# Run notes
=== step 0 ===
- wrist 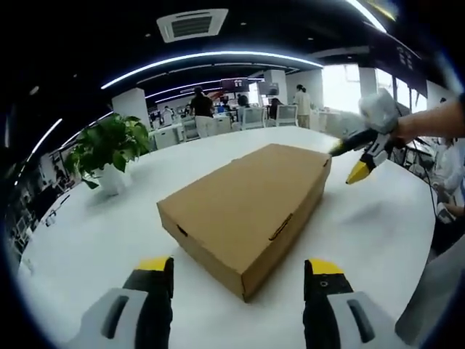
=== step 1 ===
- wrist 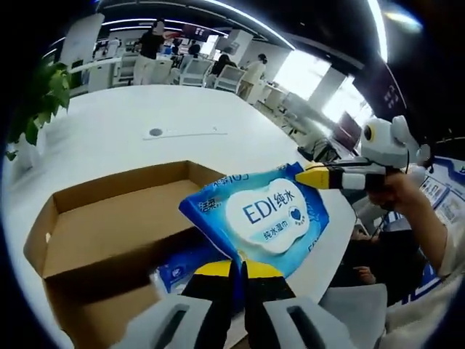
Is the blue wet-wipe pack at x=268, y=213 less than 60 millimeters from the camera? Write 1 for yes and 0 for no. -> 0
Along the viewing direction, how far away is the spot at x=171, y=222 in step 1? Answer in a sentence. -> The spot at x=171, y=222 in step 1 has a depth from the camera of 169 millimeters.
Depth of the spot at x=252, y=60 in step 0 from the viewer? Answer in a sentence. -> The distance between the lens and the spot at x=252, y=60 in step 0 is 3669 millimeters.
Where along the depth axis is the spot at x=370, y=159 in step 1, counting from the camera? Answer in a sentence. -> The depth of the spot at x=370, y=159 in step 1 is 163 millimeters.
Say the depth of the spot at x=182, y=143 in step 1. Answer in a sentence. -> Relative to the camera, the spot at x=182, y=143 in step 1 sits at a depth of 391 millimeters.
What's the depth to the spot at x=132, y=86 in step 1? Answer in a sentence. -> The spot at x=132, y=86 in step 1 is at a depth of 539 millimeters.
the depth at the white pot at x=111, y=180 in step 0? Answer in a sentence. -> The estimated depth of the white pot at x=111, y=180 in step 0 from the camera is 410 millimeters.
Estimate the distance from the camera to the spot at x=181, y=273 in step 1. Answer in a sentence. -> Along the camera's viewing axis, the spot at x=181, y=273 in step 1 is 156 millimeters out.
